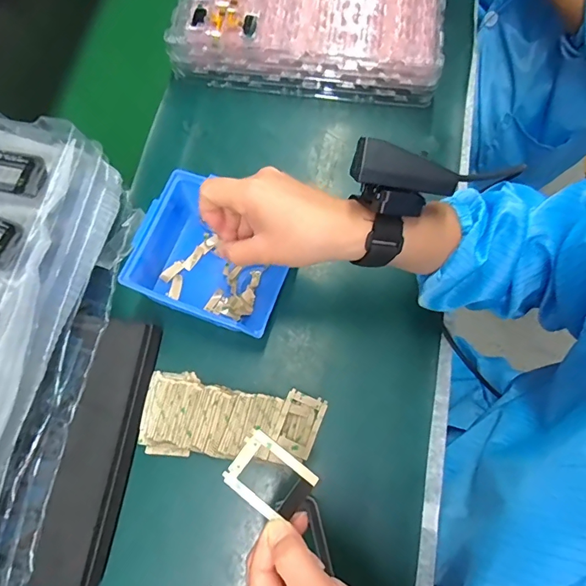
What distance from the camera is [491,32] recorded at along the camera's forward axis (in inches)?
26.88

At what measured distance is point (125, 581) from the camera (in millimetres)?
356

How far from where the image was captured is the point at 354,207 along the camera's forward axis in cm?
31.7

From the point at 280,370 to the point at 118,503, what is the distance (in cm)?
17.6

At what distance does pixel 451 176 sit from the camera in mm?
288

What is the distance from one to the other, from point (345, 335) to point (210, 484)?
18.5 centimetres

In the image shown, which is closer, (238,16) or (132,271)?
(132,271)

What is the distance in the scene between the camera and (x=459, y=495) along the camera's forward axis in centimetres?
36.5

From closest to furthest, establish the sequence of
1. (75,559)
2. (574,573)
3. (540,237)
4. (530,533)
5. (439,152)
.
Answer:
(574,573) → (530,533) → (540,237) → (75,559) → (439,152)

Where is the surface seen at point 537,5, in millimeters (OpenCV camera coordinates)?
(346, -406, 604)

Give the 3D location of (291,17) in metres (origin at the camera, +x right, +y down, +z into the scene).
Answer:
(-0.002, -0.317, 0.492)

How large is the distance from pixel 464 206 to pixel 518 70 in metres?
0.498

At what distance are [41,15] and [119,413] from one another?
549 millimetres

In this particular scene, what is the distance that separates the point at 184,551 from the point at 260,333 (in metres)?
0.198

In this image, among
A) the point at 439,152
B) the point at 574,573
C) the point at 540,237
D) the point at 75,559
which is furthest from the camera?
the point at 439,152

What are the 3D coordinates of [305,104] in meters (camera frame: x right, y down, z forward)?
(0.015, -0.225, 0.509)

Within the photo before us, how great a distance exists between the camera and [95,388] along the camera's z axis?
378 mm

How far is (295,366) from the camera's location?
412 millimetres

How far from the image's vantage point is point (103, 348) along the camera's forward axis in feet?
1.261

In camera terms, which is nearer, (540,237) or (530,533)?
(530,533)

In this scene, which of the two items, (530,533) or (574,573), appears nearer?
(574,573)

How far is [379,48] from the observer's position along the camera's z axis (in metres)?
0.477

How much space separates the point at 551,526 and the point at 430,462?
17.3 cm
